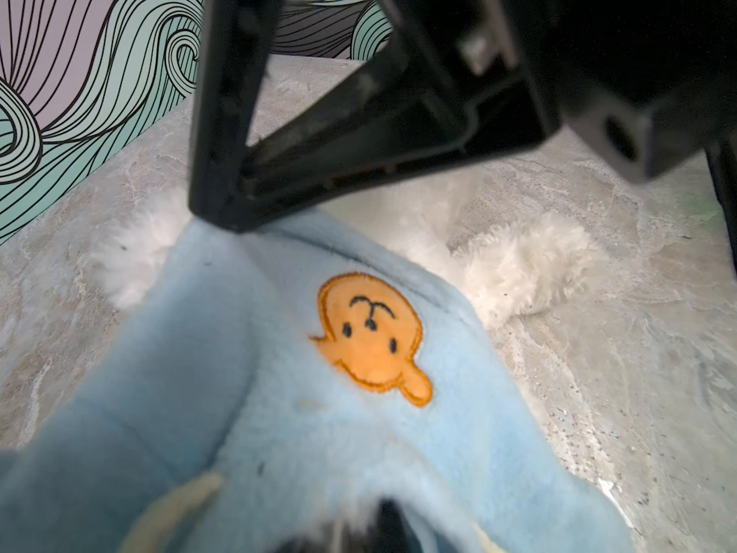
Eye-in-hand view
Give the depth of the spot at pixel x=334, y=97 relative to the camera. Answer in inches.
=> 3.4
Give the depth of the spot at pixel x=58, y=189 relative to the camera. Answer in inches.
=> 16.5
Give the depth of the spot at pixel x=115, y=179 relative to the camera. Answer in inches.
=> 15.9
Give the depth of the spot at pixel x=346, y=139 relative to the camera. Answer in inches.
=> 3.2
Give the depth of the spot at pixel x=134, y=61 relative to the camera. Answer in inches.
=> 18.9
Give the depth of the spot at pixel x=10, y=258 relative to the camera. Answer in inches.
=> 13.0
